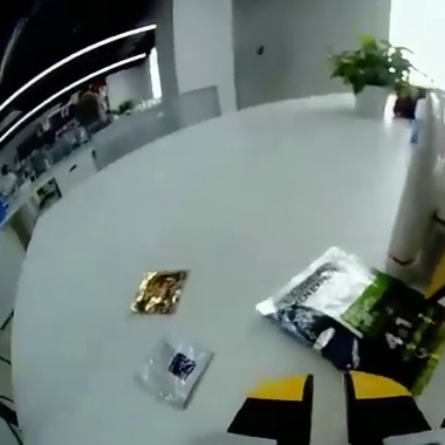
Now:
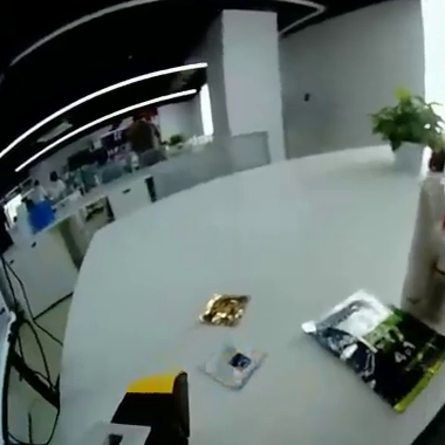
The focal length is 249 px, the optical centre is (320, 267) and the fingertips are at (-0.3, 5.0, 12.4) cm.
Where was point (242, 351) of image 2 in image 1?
[183, 351]
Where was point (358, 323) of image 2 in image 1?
[333, 297]
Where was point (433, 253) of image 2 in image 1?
[434, 198]
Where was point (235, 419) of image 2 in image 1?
out of view
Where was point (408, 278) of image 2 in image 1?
[397, 232]
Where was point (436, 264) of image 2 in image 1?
[437, 212]
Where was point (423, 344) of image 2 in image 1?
[420, 320]
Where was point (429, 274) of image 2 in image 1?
[426, 226]
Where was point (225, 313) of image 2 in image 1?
[160, 296]
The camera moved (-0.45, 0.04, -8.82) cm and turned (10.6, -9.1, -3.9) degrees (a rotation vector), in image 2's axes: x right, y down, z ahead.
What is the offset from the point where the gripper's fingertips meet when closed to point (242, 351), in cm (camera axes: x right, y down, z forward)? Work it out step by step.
In image 1: (183, 351)
Lens distortion: noticeable, but triangulation still works here
Without the rotation = (183, 351) rotated by (-10.6, 9.1, 3.9) degrees = (216, 389)
Parallax in y = 389 - 351 = 38 px
Pixels from centre = 389 - 267 = 122 px
Depth = (focal length * move down - pixels from centre * move ahead) / parallax = (249 * 0.04 - 122 * (-8.82)) / 38 = (9.96 - (-1076.04)) / 38 = 1086 / 38 = 28.6 cm
Right of the camera ~ -9.7 cm
Down from the camera ~ 10.5 cm
From the fingertips = (right, down, depth) - fingertips = (-9.7, 10.5, 28.6) - (-0.3, 5.0, 12.4) = (-9.4, 5.5, 16.2) cm
Would closing now pinch that exact spot? no
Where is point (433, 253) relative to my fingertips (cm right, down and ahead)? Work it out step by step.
In image 1: (434, 198)
Lens distortion: noticeable, but triangulation still works here
Without the rotation = (434, 198) rotated by (-10.6, 9.1, 3.9) degrees = (485, 251)
Parallax in x = 485 - 433 = 52 px
Pixels from centre = 485 - 320 = 165 px
Depth = (focal length * move right - pixels from centre * move ahead) / parallax = (249 * (-0.45) - 165 * (-8.82)) / 52 = (-112.05 - (-1455.3)) / 52 = 1343.25 / 52 = 25.8 cm
Right of the camera ~ 12.7 cm
Down from the camera ~ -1.6 cm
From the fingertips = (right, down, depth) - fingertips = (12.7, -1.6, 25.8) - (-0.3, 5.0, 12.4) = (13.0, -6.6, 13.4) cm
Would closing now pinch that exact spot? no
